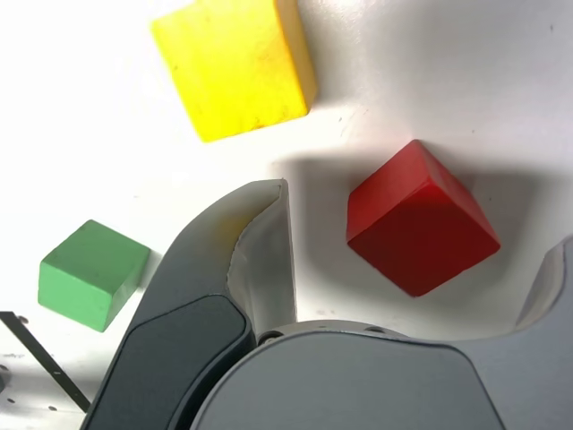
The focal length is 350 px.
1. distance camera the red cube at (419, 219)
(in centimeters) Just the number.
12.5
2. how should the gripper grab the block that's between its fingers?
close gently on opposite flat sides
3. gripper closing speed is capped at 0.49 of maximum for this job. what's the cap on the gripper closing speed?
it's capped at 0.49 of maximum.
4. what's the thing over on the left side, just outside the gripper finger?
it's a green block.
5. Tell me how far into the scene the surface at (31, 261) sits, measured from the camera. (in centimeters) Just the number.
24.1
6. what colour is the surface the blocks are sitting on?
white
